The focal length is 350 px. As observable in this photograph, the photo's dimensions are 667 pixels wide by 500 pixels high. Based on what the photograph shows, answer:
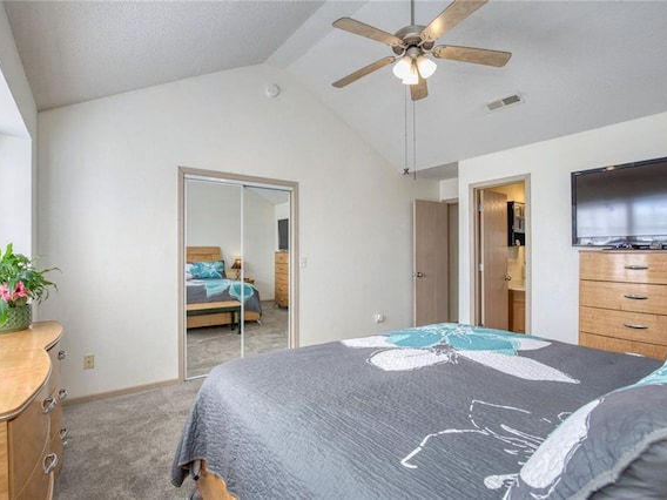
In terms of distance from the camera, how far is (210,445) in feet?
4.65

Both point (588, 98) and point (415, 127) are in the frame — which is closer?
point (588, 98)

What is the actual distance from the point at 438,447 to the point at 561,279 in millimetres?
3364

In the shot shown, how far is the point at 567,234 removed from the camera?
3.51 m

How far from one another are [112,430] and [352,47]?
3.74 meters

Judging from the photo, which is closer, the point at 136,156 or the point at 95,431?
the point at 95,431

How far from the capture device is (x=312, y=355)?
173cm

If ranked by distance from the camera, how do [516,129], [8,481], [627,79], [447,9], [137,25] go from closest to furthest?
[8,481], [447,9], [137,25], [627,79], [516,129]

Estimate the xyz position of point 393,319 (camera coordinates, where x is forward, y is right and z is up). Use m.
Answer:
(4.93, 0.84, -0.98)

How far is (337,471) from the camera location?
853mm

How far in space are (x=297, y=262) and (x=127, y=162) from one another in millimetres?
1940

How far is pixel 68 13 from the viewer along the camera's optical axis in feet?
6.08

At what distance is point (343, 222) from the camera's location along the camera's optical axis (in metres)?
4.50

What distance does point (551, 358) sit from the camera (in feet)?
5.31

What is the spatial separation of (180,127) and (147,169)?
1.72 feet

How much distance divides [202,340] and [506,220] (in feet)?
13.8

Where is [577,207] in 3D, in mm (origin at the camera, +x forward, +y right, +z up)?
(3250, 2241, 393)

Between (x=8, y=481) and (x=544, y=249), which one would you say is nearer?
(x=8, y=481)

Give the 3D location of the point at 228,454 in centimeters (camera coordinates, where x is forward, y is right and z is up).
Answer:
(125, -37, -72)

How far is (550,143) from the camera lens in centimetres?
363

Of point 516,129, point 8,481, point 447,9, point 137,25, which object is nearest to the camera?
point 8,481

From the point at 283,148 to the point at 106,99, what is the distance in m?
1.72

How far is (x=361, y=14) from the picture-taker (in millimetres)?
3020
